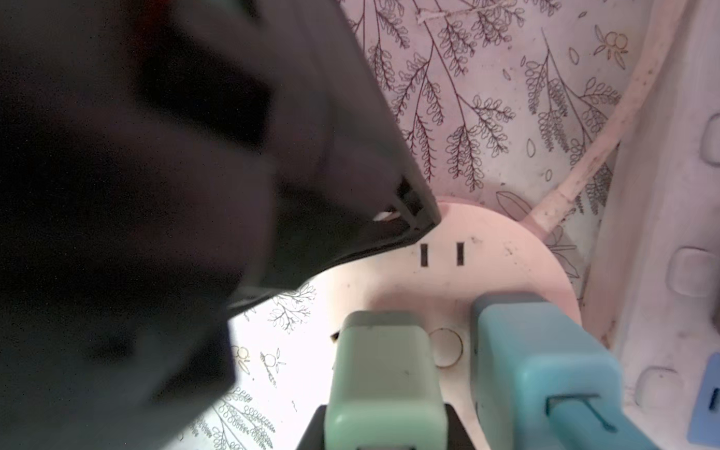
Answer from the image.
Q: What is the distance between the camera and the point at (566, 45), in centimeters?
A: 13.4
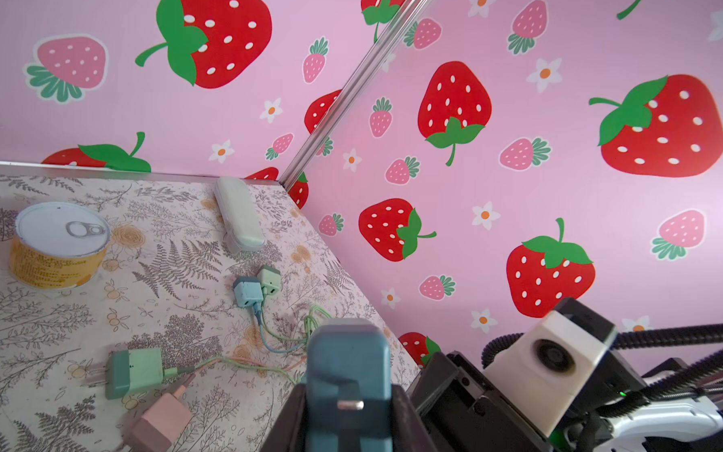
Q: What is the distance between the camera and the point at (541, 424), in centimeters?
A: 17.9
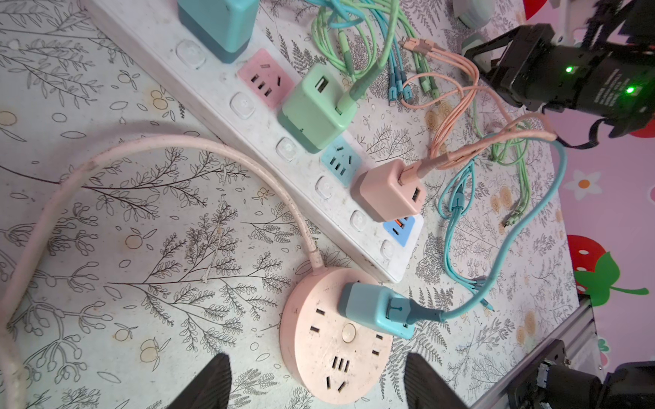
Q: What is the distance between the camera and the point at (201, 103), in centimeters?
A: 17.2
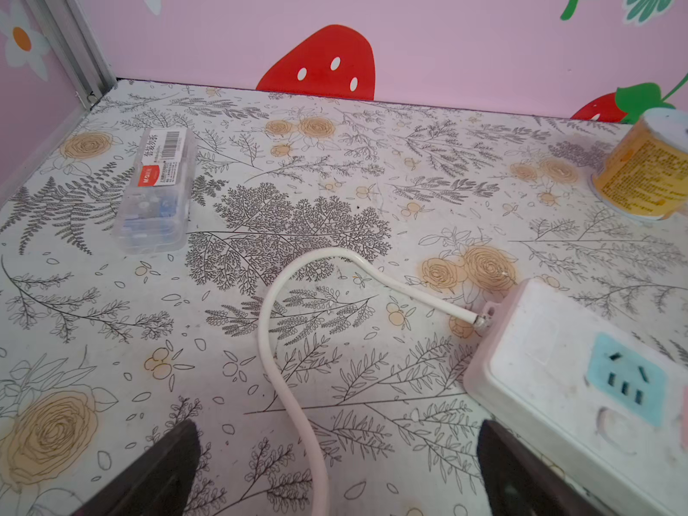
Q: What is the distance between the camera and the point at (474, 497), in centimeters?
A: 13.7
